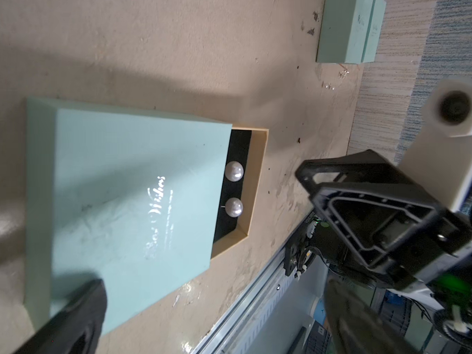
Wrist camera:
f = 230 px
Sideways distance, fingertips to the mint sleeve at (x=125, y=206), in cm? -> Left: 3.6 cm.
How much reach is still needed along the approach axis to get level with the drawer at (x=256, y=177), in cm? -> About 10.5 cm.
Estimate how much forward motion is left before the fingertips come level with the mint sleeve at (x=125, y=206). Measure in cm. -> About 1.2 cm.
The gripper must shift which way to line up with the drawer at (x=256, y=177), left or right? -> Right.
